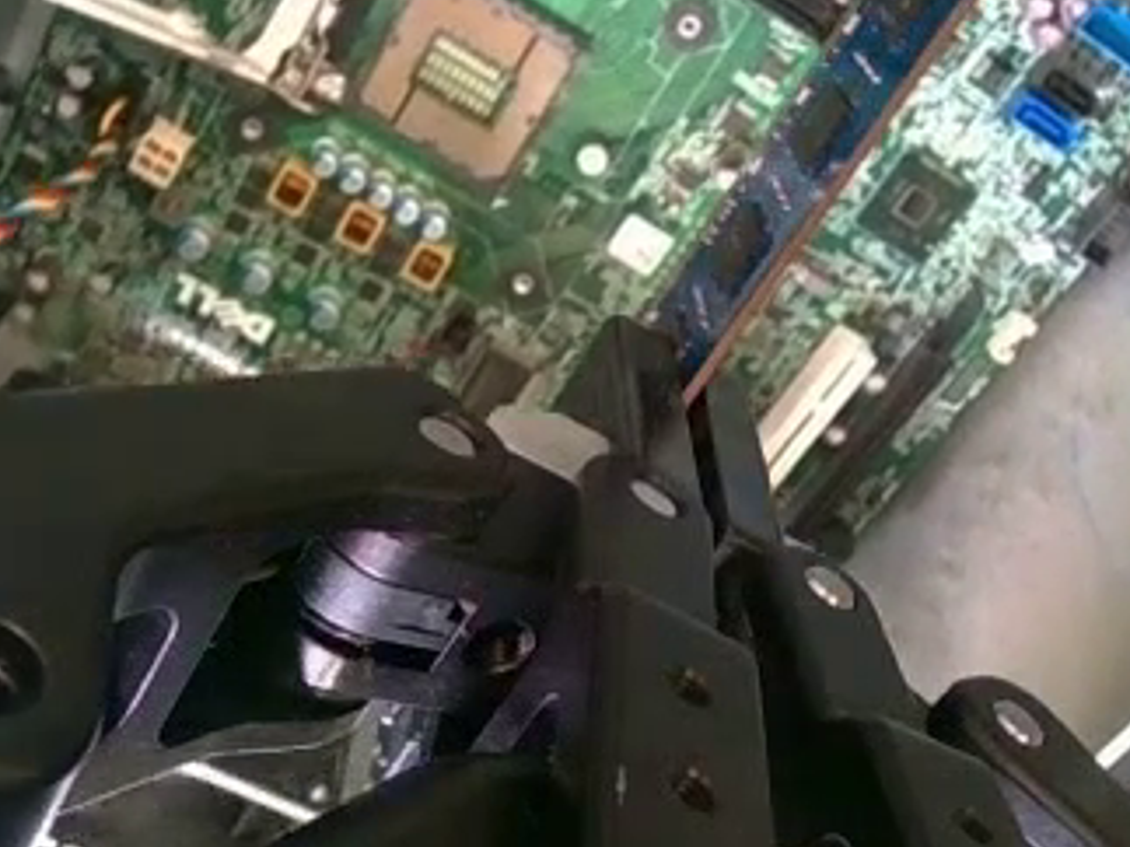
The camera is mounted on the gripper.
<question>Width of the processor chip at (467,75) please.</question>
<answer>3.9 cm</answer>
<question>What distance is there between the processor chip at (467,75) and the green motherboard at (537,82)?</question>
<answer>1.6 cm</answer>
